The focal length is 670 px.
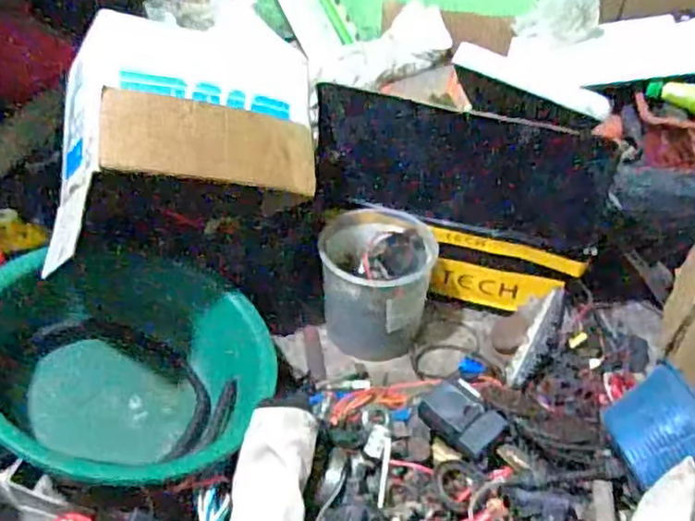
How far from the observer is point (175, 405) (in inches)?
34.88

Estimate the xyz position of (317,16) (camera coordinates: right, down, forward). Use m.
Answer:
(-0.050, -0.407, 1.111)

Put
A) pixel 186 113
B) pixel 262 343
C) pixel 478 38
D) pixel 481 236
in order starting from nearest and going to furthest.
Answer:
pixel 186 113
pixel 262 343
pixel 481 236
pixel 478 38

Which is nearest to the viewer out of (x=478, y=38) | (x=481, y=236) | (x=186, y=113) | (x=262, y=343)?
(x=186, y=113)

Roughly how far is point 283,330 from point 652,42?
720 mm

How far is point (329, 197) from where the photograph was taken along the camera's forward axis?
983 mm

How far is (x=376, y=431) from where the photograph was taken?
2.699 feet

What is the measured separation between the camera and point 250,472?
0.729 meters

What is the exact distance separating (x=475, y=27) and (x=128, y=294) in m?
0.709

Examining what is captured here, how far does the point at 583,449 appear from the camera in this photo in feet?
2.762

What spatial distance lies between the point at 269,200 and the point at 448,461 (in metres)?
0.434

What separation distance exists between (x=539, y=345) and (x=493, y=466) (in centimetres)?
21.4

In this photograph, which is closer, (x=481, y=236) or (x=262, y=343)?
(x=262, y=343)

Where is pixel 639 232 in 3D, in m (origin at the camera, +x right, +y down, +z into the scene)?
(0.453, -0.044, 1.034)

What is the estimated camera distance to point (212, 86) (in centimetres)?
78.3

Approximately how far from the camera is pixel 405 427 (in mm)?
860

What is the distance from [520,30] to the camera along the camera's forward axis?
1106 millimetres

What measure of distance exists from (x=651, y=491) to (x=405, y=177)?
51.7 cm

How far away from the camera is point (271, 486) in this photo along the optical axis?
2.360 ft

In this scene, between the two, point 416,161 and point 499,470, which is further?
point 416,161

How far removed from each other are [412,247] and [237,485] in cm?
41.0

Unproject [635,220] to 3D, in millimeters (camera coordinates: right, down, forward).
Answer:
(445, -62, 1031)
